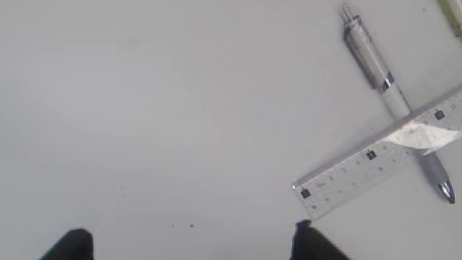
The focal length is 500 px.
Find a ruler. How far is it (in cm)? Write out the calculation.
Pixel: (457, 113)
Edges: (389, 128), (408, 162)
Apparent span = √((408 - 389)² + (162 - 128)²) = 39 px
Physical span ≈ 2.5 cm
Depth = focal length × physical span / apparent span = 500 × 2.5 / 39 = 32.1 cm
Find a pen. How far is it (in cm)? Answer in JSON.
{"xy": [361, 46], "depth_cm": 33.0}
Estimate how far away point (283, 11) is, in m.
0.337
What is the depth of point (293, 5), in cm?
33.7
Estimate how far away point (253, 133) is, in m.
0.333
